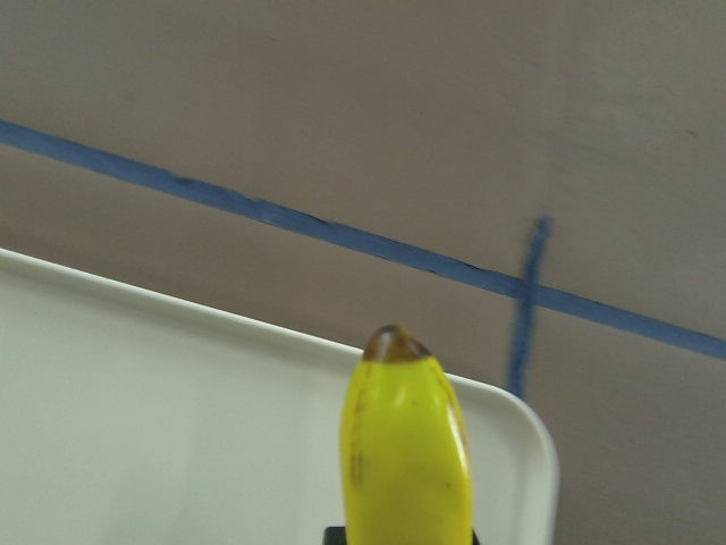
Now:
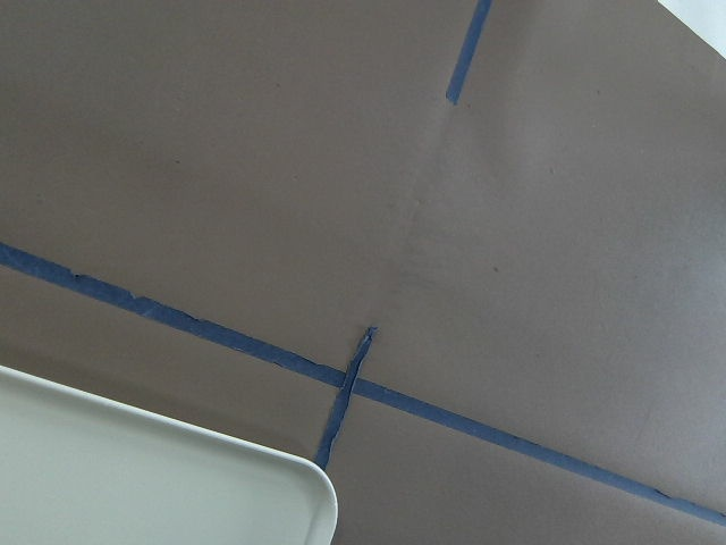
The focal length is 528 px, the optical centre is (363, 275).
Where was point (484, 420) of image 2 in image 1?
[585, 296]
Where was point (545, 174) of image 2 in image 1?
out of view
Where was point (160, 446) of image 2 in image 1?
[138, 332]
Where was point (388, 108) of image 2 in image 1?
out of view
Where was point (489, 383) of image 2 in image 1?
[584, 245]
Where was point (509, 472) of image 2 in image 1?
[632, 366]
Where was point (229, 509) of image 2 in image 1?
[238, 414]
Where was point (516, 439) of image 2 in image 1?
[635, 321]
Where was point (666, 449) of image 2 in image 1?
out of view
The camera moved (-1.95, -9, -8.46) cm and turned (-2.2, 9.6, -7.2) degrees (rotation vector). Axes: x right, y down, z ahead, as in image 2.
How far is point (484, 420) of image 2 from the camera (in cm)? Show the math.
Match in image 1: (585, 296)
Lens distortion: small
With the camera's turn undone = (585, 296) rotated by (2.2, -9.6, 7.2) degrees = (484, 296)
Disparity in y = 296 - 420 = -124 px
Pixels from centre = 296 - 275 = 21 px
Depth = (focal length * move down - pixels from centre * move ahead) / disparity = (528 * (-9) - 21 * (-8.46)) / (-124) = (-4752 - (-177.66)) / (-124) = -4574.34 / (-124) = 36.9 cm
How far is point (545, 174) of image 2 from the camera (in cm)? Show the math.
Match in image 1: out of view, so can't triangulate
Depth by eye: about 39.9 cm
